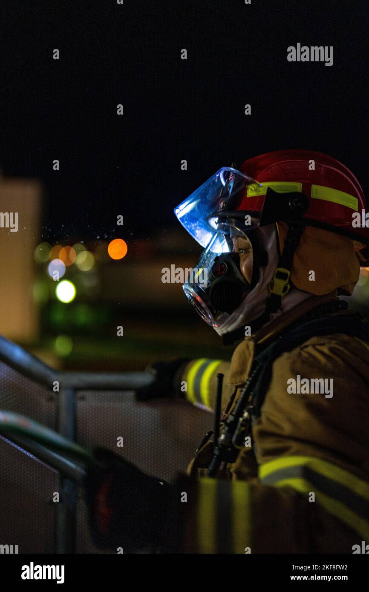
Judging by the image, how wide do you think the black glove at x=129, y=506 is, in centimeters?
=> 15.4 centimeters
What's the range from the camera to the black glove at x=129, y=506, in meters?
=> 1.359 meters
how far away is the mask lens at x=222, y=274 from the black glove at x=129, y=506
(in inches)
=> 16.3 inches
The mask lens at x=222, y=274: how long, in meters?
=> 0.176 meters
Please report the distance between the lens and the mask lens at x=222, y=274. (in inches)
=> 54.4 inches
